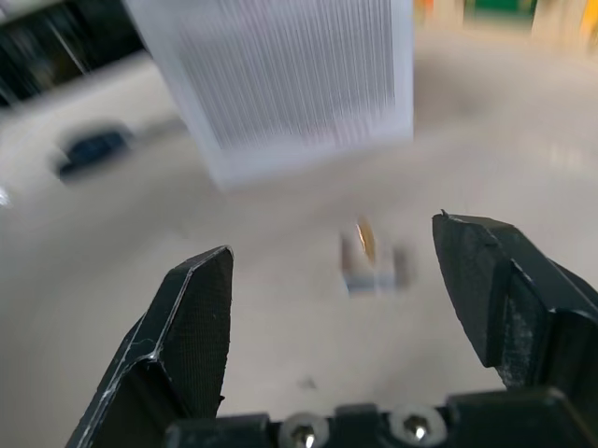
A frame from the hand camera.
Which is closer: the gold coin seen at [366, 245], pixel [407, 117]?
That would be the gold coin seen at [366, 245].
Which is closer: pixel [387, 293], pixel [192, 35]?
That would be pixel [387, 293].
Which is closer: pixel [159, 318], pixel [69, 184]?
That would be pixel [159, 318].
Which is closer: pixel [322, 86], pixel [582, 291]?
That would be pixel [582, 291].
